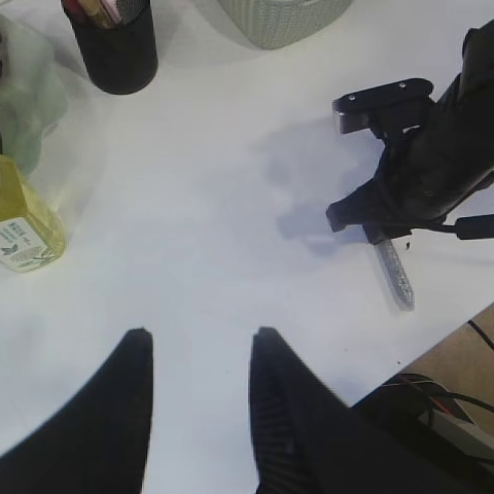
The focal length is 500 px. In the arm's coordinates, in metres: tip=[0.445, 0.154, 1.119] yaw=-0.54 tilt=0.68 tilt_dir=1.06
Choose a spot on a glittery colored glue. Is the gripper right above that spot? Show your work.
Glittery colored glue: pixel (397, 274)
Where the gripper would land: (202, 385)
Gap right in the picture ≈ 0.184 m
Gap up in the picture ≈ 0.103 m
Picture right, in the arm's axes = (cos(yaw), sin(yaw)) = (cos(-0.54), sin(-0.54)) = (0.858, -0.514)
Picture up, in the arm's axes = (-sin(yaw), cos(yaw)) = (0.514, 0.858)
Move = gap right × picture right + gap up × picture up = 0.184 × (0.858, -0.514) + 0.103 × (0.514, 0.858) = (0.211, -0.006) m
Goal = tip + move = (0.445, 0.154) + (0.211, -0.006) = (0.656, 0.148) m
Length of the move = √(0.211² + (-0.006)²) = 0.211 m
Lined up (within 0.02 m)? 0.211 ≥ 0.02, so no
